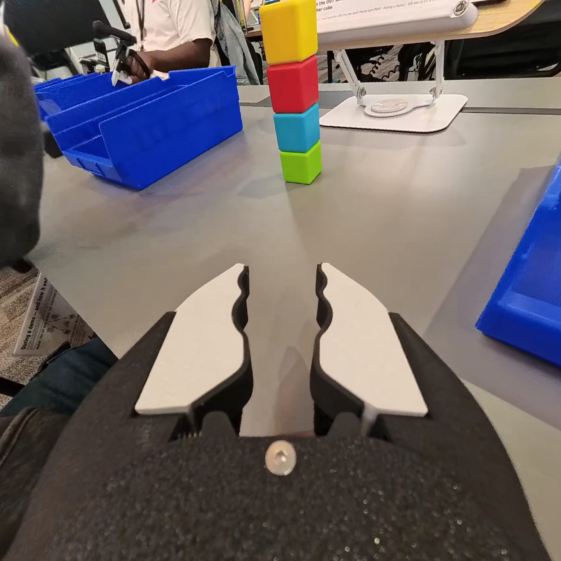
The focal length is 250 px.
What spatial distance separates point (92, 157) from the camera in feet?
1.387

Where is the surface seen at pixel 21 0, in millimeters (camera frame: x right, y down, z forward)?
(-2489, -2693, 2502)

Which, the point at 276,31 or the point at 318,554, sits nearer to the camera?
the point at 318,554

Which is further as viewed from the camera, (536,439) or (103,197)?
(103,197)

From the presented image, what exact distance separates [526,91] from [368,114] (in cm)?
25.7

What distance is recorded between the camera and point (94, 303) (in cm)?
25.9

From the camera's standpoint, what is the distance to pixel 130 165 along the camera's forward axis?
1.288ft

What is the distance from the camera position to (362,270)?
8.90 inches

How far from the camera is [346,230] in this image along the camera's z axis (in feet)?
0.876

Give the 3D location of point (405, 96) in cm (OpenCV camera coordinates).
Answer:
(24.5, -35.8, 49.0)

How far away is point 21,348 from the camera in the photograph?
1.753ft

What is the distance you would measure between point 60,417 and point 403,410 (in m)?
0.392

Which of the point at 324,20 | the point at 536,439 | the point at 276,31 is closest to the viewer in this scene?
the point at 536,439

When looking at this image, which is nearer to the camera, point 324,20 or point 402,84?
point 324,20

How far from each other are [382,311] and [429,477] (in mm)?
54

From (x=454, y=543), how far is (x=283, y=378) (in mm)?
140

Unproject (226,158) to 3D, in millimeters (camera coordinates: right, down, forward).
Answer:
(-96, -219, 455)

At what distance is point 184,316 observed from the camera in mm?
90

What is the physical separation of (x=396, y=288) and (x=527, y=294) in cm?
8.9

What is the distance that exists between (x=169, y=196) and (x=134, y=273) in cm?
16.8

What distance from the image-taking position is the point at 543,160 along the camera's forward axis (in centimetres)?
28.7

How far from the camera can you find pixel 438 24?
289 mm

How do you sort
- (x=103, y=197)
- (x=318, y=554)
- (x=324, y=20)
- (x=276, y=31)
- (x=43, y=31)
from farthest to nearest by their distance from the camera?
1. (x=43, y=31)
2. (x=103, y=197)
3. (x=324, y=20)
4. (x=276, y=31)
5. (x=318, y=554)
